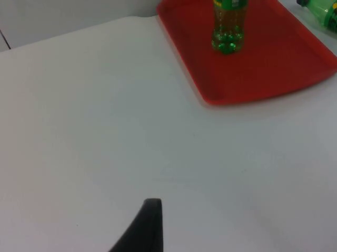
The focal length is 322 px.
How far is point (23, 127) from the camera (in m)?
0.541
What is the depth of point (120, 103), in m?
0.563
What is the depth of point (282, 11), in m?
0.691
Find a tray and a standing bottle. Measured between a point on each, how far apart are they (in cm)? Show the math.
Tray: pixel (274, 68), depth ≈ 58.9 cm
Standing bottle: pixel (229, 25), depth ≈ 58.2 cm
Gap in the image plane ≈ 11.2 cm
Depth gap = 58.9 − 58.2 = 0.7 cm
Distance = √(gap in the image plane² + depth gap²) = √(11.2² + 0.7²) = 11.2 cm
